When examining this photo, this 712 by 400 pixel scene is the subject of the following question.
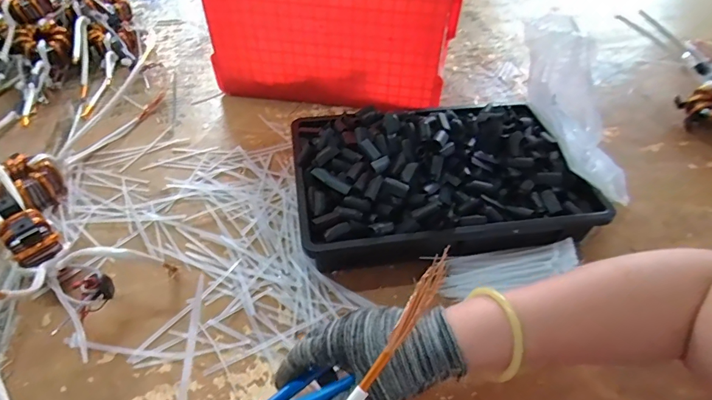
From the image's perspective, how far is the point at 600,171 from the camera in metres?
0.591

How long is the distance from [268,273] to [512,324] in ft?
0.941

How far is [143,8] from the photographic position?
3.255 ft

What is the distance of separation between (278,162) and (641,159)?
1.890 ft

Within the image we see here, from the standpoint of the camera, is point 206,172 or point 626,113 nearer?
point 206,172

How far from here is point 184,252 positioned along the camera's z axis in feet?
1.727

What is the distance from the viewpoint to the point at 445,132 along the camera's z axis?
0.541 m

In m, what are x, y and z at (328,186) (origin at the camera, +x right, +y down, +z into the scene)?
(-0.033, -0.016, 0.508)

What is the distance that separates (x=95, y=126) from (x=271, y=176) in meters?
0.319

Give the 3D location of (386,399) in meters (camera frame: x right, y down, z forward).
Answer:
(0.021, 0.141, 0.304)

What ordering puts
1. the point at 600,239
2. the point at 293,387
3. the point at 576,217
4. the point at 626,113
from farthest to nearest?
the point at 626,113 → the point at 600,239 → the point at 576,217 → the point at 293,387

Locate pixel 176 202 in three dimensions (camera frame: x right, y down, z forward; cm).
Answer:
(-24.2, 0.3, 58.1)

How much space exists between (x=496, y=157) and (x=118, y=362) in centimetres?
48.7

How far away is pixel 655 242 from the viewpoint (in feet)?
1.856

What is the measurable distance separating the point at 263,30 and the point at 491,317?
539 mm

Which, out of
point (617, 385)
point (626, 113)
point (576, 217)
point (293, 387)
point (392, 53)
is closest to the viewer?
point (293, 387)

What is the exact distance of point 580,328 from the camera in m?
0.344

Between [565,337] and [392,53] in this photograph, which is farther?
[392,53]

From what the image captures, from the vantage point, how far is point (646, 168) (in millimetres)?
681

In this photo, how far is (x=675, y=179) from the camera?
66.2cm

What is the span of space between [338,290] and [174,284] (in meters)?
0.193

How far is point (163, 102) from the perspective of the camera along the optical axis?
74.1cm

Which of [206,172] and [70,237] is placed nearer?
[70,237]
